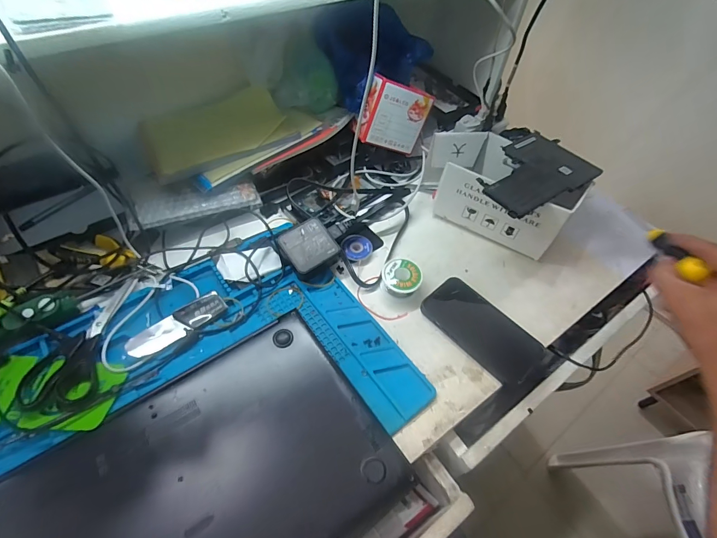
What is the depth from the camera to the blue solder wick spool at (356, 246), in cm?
52.9
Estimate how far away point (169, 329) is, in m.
0.419
